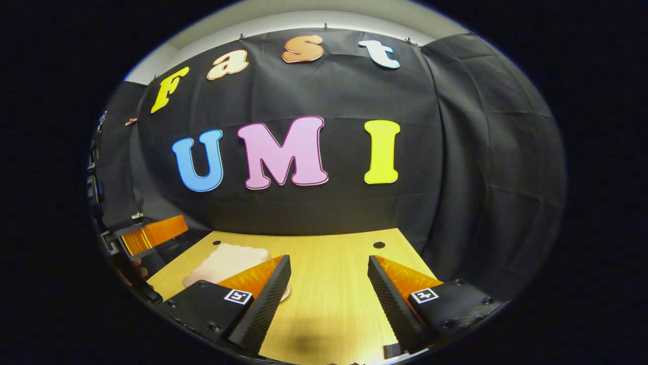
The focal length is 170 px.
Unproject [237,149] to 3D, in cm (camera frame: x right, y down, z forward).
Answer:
(-37.4, -18.3, 60.5)

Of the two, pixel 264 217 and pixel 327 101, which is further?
pixel 264 217

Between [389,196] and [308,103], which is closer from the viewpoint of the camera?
[308,103]

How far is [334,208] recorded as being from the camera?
2.373 ft

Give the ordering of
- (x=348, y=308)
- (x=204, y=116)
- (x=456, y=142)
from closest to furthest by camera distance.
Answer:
(x=348, y=308)
(x=204, y=116)
(x=456, y=142)

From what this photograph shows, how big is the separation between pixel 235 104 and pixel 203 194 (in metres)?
0.519

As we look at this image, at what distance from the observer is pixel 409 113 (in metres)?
0.622

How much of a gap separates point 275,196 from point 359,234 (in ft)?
1.526

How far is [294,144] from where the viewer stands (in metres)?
0.619

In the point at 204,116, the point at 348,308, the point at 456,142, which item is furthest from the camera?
the point at 456,142

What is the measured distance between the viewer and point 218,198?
67.7 cm

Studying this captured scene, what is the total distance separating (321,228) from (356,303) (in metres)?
0.454

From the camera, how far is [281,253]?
2.180ft

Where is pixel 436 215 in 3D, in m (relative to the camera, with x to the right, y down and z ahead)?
(0.627, 0.178, 0.750)

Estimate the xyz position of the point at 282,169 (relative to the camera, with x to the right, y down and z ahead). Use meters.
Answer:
(-0.173, -0.085, 0.647)

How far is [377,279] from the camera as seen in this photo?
10.8 centimetres

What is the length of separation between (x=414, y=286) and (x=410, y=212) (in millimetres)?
779

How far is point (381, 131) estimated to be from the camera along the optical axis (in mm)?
627

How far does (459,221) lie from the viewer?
0.591m

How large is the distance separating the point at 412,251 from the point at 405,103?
0.765 metres

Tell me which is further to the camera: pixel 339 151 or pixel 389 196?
pixel 389 196

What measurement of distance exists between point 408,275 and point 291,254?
0.655 m

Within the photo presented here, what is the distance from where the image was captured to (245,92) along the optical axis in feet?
1.766
